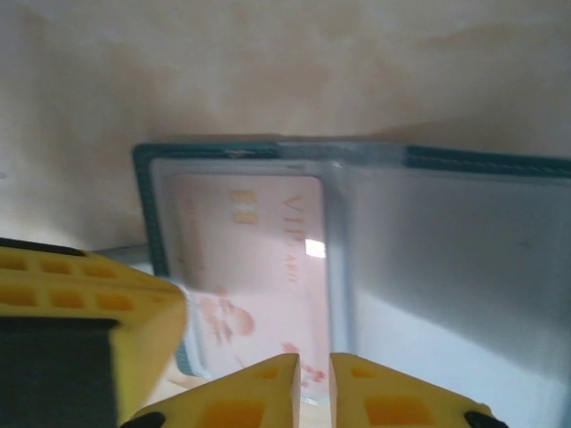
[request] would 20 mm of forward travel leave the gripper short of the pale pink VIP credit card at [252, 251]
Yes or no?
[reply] Yes
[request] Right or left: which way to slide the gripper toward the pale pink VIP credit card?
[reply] Left
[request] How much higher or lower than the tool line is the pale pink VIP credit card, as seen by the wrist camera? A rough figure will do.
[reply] 6 mm up
